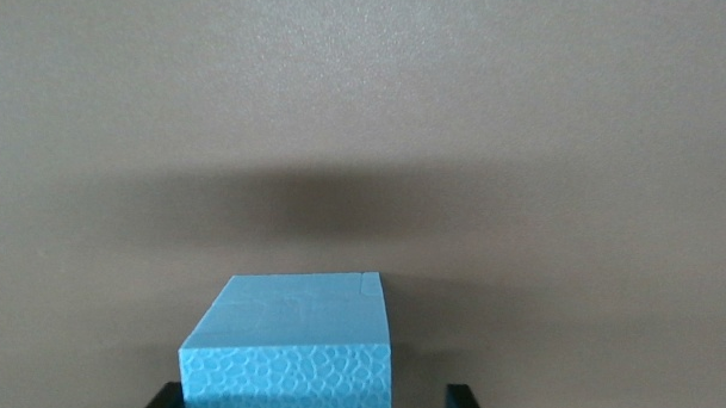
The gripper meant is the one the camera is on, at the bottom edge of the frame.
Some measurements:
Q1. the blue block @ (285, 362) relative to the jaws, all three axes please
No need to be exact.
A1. You'd move 7 mm to the left, 27 mm up and 35 mm back.

